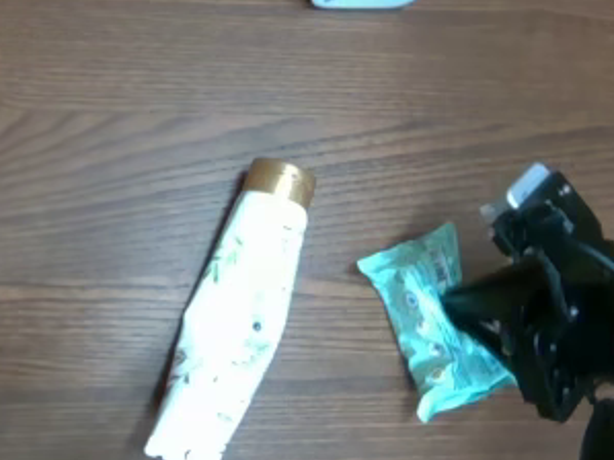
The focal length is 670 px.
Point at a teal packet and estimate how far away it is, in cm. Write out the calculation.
Location: (413, 270)
Endpoints: (404, 242), (467, 401)
Size in the image = sqrt((467 - 404)**2 + (401 - 242)**2) = 171 px
Actual size ~ 11.9 cm
Distance = focal length * actual size / size in the image = 670 * 11.9 / 171 = 46.6 cm
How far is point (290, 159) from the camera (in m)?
0.502
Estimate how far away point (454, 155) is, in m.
0.523
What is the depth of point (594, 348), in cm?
36.5
